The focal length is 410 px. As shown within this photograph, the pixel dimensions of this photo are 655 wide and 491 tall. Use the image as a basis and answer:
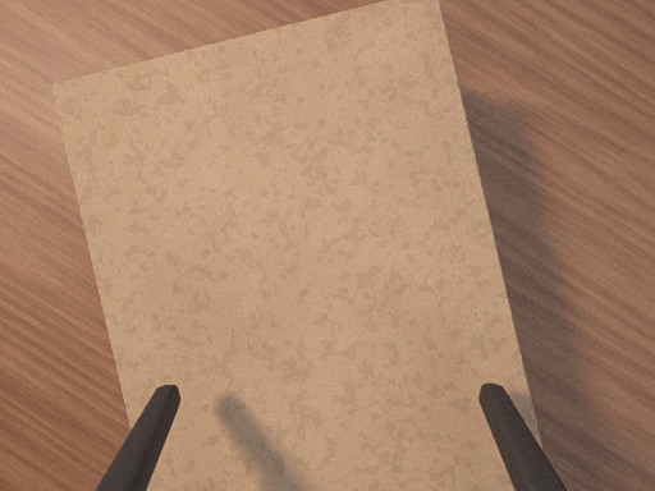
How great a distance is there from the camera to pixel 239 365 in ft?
0.481

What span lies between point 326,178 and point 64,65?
17.1 cm

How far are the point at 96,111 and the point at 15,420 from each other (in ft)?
0.588

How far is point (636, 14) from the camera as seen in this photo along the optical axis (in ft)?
0.674

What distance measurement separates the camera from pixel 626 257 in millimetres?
207

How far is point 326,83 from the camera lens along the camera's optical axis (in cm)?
14.5

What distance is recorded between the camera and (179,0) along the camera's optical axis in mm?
213

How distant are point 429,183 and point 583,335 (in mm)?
133

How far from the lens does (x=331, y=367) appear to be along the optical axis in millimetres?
146

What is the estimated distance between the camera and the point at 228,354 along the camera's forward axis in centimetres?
14.7

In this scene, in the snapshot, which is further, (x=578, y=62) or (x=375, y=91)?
(x=578, y=62)

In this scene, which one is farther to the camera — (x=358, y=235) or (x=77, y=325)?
(x=77, y=325)

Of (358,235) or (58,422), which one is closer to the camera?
(358,235)

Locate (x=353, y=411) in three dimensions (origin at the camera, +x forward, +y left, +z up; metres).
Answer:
(0.145, -0.009, -0.059)

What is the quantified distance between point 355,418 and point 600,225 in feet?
0.526

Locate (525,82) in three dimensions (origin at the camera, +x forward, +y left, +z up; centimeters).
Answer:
(20.7, -10.1, 8.3)

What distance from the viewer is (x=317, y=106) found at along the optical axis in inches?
5.70
